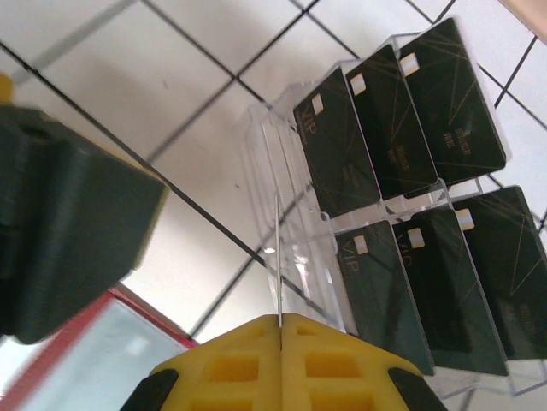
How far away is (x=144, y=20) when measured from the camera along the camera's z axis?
0.849 ft

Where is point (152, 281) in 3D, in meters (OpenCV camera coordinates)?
(-0.079, 0.047, 0.220)

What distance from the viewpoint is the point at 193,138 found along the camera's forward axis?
0.815 ft

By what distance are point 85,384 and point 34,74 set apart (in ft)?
0.672

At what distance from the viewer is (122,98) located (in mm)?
241

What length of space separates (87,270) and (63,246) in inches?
0.59

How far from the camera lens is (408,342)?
0.190m

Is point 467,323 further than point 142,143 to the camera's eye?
No

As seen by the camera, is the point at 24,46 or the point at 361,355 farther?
the point at 24,46

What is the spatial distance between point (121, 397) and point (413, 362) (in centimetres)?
16.9

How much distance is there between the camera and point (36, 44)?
0.234 meters

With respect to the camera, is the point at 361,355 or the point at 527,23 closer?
the point at 361,355

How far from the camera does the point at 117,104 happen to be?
0.239 m

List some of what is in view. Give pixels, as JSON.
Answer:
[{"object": "clear slotted rack", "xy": [299, 240]}]

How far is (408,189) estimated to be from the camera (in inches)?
7.53

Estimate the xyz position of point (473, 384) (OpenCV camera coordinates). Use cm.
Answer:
(15.7, 13.8, 26.2)

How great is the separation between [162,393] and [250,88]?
0.815 ft

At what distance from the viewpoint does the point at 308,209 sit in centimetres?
25.9
